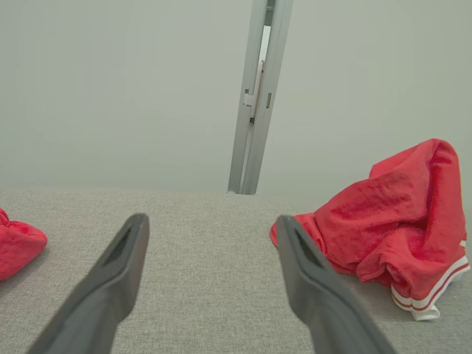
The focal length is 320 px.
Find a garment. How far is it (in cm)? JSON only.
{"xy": [398, 218], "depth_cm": 29.4}
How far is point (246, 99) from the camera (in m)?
0.758
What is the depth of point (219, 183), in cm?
84.9
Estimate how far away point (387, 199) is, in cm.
30.1
